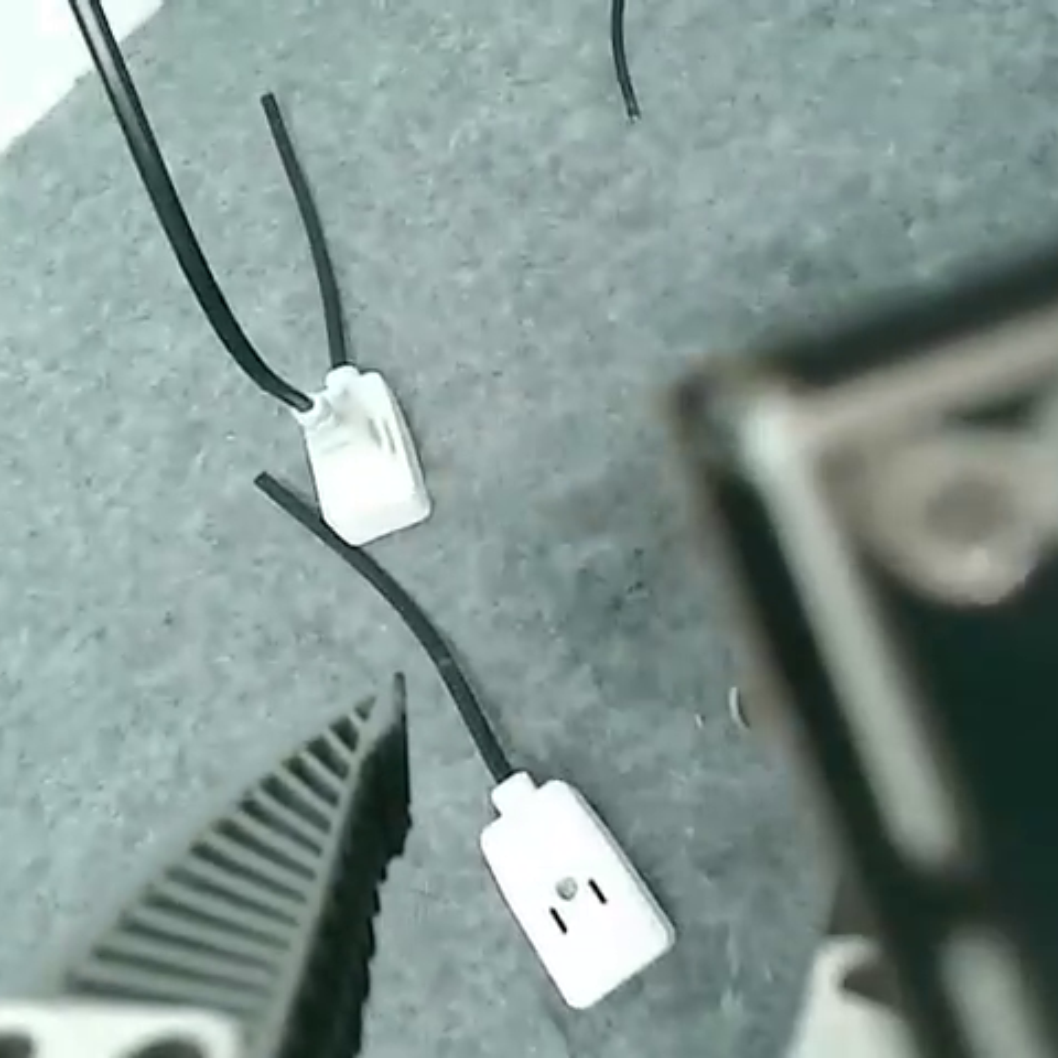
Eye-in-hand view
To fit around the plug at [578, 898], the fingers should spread 3.0cm.
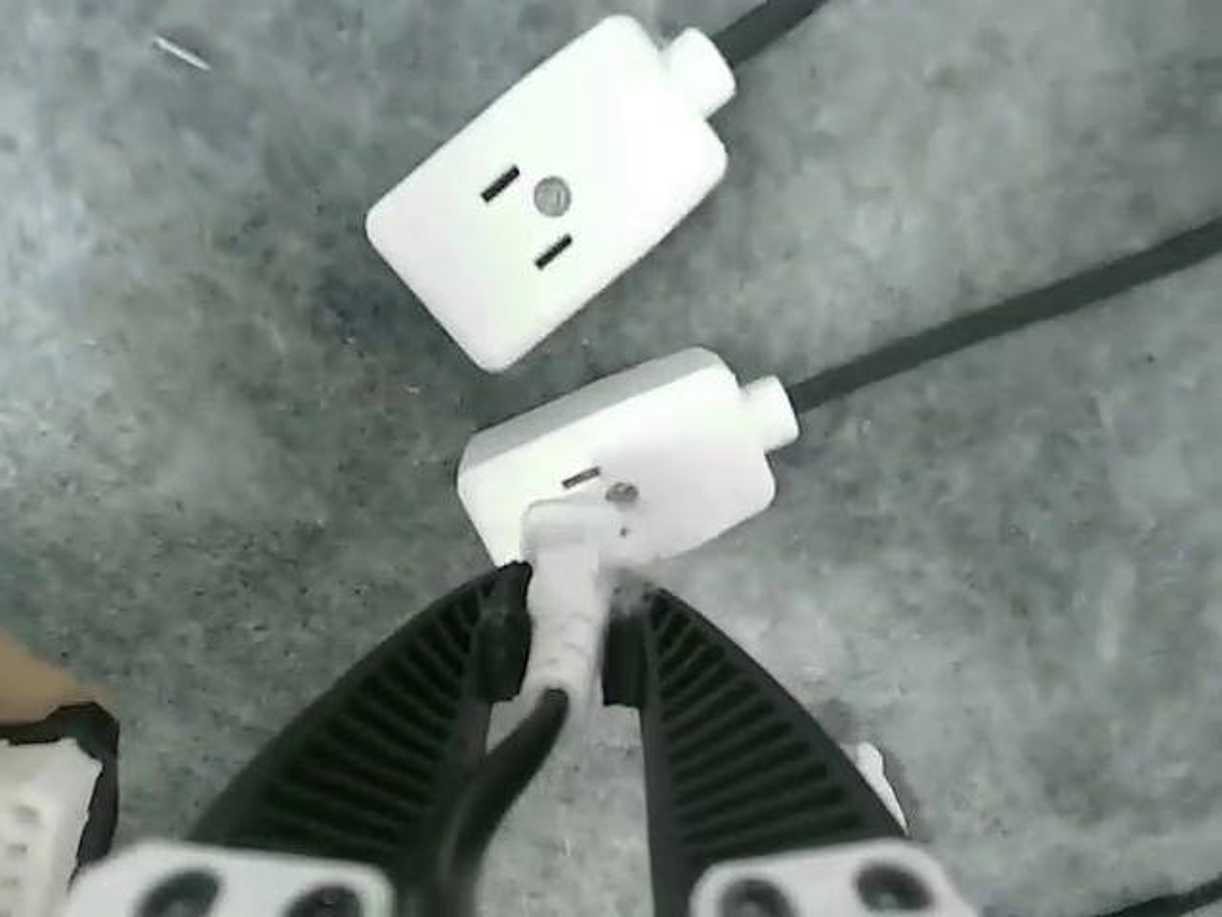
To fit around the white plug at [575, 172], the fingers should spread 3.0cm.
